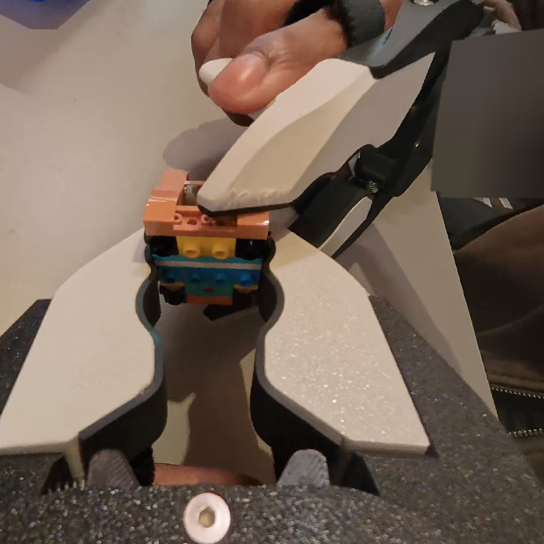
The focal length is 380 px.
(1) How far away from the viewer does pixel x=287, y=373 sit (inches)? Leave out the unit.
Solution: 3.0
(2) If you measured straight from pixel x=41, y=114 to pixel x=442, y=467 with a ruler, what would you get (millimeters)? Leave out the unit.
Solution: 228
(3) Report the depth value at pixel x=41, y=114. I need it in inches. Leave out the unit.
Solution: 7.5
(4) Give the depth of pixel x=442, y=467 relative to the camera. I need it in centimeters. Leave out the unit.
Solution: 6.6
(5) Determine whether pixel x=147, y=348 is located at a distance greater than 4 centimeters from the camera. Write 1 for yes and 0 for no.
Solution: 1
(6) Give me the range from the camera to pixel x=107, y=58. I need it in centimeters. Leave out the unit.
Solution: 23.6
